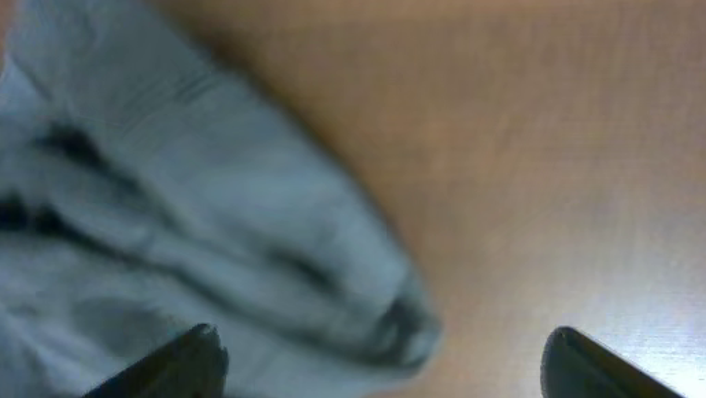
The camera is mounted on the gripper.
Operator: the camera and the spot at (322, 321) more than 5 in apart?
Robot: Yes.
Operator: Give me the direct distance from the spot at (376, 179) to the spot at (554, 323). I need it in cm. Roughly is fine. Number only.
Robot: 13
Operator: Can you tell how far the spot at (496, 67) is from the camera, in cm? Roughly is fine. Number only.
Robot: 24
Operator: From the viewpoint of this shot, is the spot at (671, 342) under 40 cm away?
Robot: Yes.
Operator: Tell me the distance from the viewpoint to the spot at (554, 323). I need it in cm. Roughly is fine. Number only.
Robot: 25
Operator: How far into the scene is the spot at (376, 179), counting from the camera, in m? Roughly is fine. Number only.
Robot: 0.27
